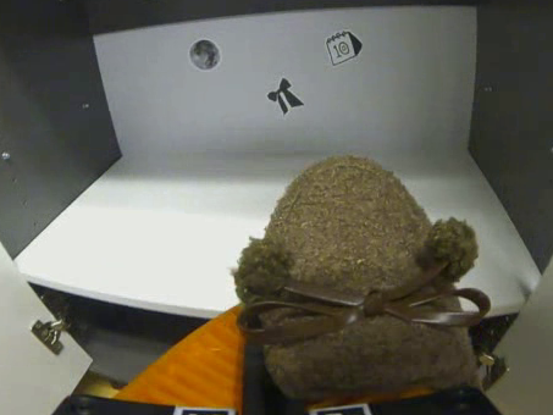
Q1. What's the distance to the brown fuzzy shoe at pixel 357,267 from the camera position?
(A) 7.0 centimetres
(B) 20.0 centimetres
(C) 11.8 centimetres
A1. (C)

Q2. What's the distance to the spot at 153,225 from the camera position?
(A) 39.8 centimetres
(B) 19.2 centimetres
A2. (A)

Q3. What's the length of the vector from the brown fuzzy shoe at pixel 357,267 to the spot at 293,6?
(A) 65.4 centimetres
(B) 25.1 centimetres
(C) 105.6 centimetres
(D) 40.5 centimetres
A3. (D)

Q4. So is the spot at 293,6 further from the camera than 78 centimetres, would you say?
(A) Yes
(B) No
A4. (B)

